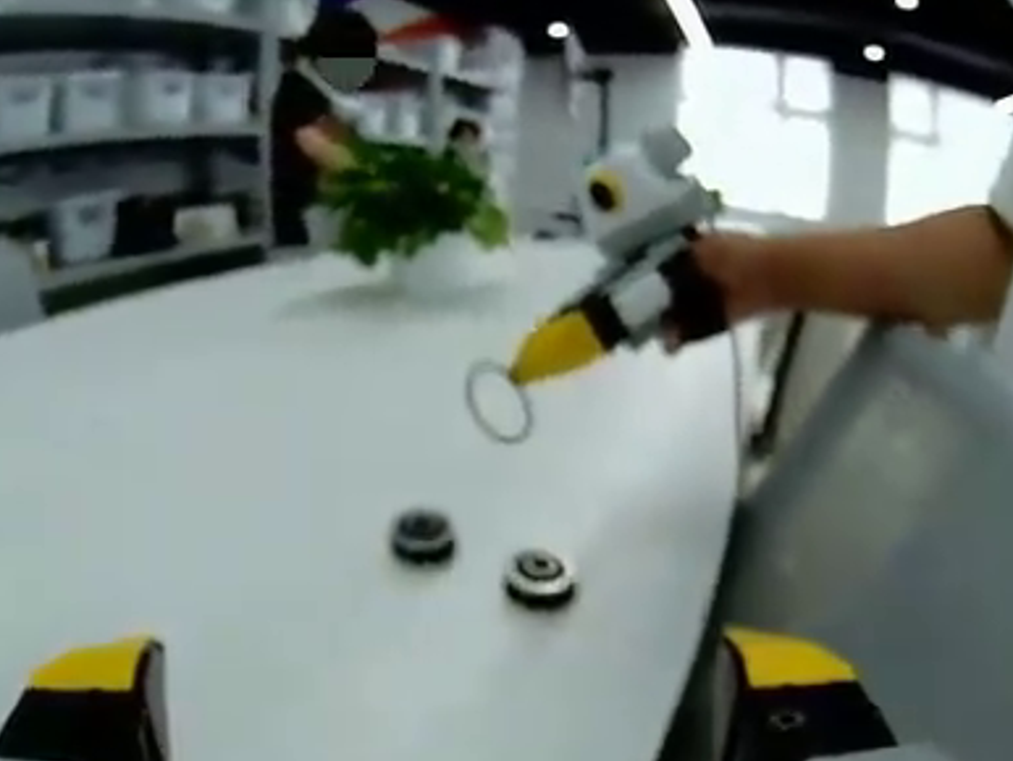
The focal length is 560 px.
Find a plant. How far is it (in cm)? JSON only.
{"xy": [402, 198], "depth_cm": 90.6}
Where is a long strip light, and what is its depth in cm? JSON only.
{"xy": [683, 14], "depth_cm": 344.5}
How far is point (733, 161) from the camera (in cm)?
426.9
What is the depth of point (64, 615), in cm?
27.1
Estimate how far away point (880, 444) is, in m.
0.260
